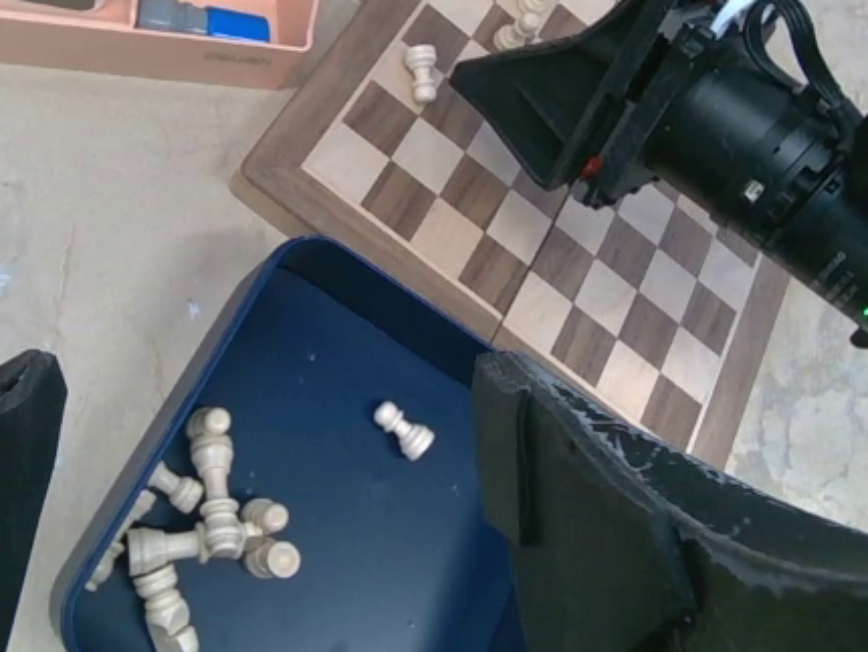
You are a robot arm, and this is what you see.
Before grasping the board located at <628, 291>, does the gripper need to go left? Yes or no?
no
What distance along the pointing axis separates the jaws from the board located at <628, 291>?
19.5 cm
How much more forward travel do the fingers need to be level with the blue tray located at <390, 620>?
4.6 cm
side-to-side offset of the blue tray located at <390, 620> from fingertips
3.7 cm to the right
